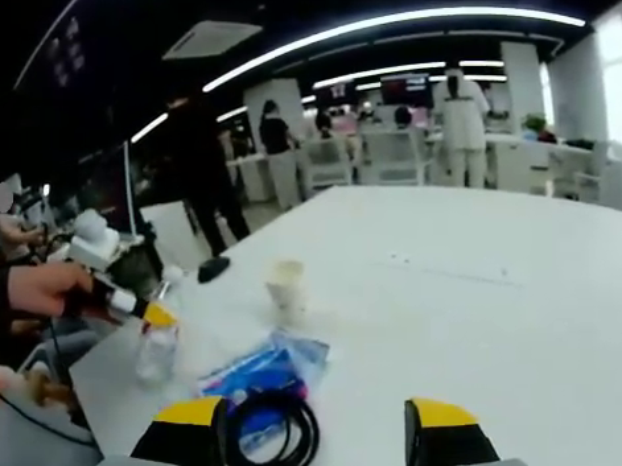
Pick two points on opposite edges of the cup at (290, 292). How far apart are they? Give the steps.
Physical span ≈ 4.9 cm
Edges: (270, 293), (303, 292)
Span in pixels = √((303 - 270)² + (293 - 292)²) = 33 px
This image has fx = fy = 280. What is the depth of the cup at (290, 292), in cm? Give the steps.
Distance = focal length · physical span / span in pixels = 280 · 4.9 / 33 = 41.6 cm
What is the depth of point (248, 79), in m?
4.414
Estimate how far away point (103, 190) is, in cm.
63.5
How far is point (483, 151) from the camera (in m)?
2.145
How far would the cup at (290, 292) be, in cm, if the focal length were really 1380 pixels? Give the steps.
Distance = focal length · physical span / span in pixels = 1380 · 4.9 / 33 = 204.9 cm
